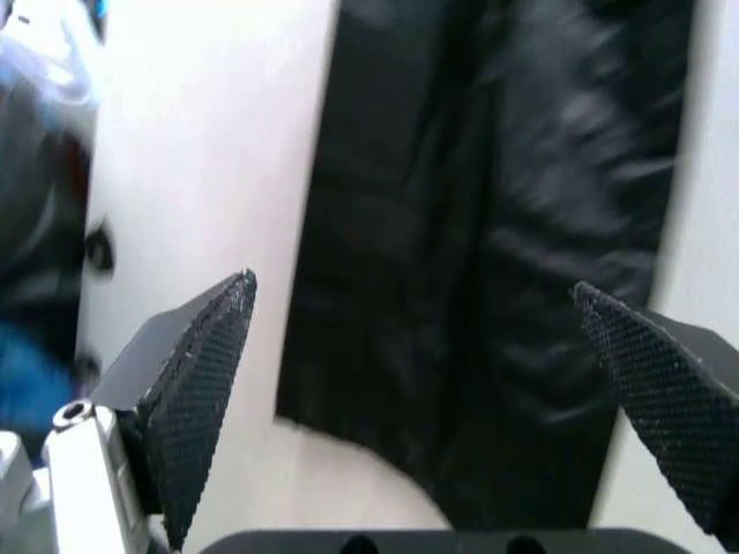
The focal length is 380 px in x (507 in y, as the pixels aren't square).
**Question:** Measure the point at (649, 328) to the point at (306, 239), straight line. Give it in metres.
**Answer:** roughly 0.292 m

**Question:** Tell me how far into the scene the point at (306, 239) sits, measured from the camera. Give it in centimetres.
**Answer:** Approximately 35.2 cm.

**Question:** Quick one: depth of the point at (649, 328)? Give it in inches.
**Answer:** It's 3.6 in away.

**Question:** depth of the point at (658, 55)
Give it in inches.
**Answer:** It's about 11.4 in away.

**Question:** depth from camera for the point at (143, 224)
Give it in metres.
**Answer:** It's roughly 0.540 m from the lens.

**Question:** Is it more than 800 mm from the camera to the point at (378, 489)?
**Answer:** Nope

